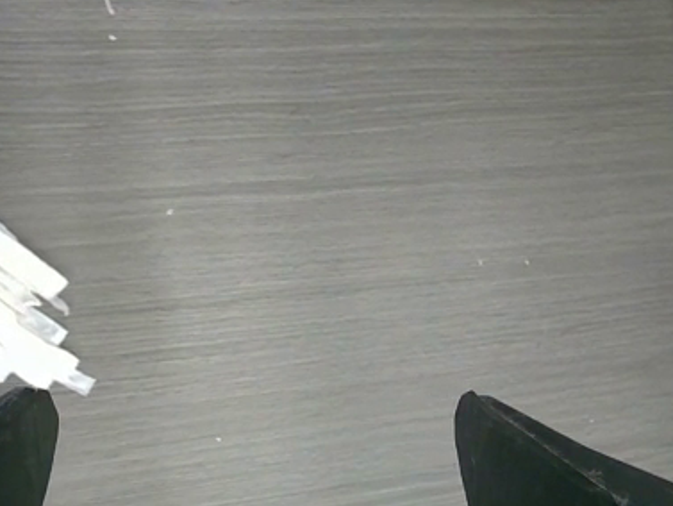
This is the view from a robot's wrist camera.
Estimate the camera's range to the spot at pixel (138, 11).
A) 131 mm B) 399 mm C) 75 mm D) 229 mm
B)
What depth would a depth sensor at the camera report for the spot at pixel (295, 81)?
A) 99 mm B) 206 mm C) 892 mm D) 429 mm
D)
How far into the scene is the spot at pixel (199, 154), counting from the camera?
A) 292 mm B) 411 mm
B)
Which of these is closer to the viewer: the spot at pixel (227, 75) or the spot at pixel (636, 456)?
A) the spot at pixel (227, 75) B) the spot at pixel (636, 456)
A)
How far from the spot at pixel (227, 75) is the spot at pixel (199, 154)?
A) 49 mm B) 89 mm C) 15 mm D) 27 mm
A)
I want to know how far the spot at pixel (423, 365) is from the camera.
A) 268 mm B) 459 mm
B)
